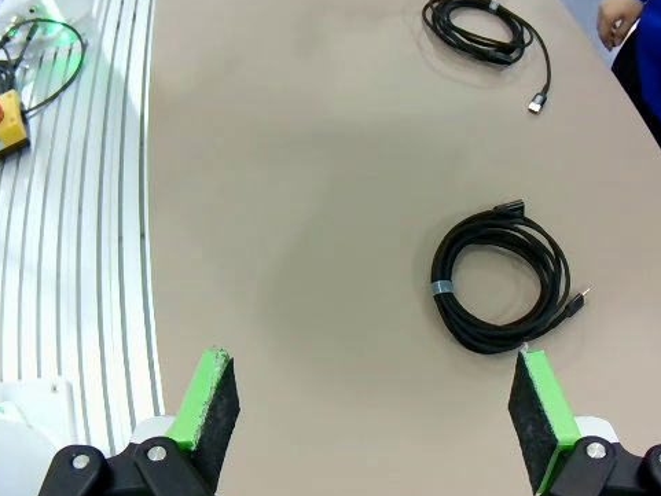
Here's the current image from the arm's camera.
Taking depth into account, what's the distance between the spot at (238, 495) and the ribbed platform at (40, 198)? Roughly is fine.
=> 51 centimeters.
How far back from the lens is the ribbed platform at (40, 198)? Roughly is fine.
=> 62 centimeters.
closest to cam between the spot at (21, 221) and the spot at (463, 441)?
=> The spot at (463, 441).
